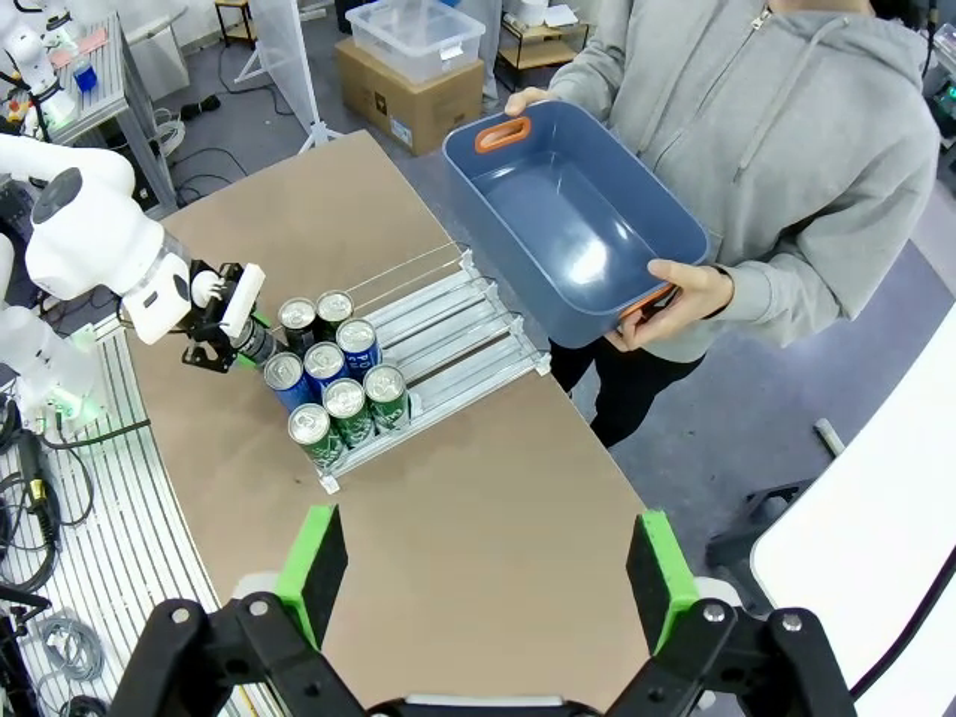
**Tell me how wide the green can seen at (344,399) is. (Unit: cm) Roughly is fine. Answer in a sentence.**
The green can seen at (344,399) measures 5 cm across.

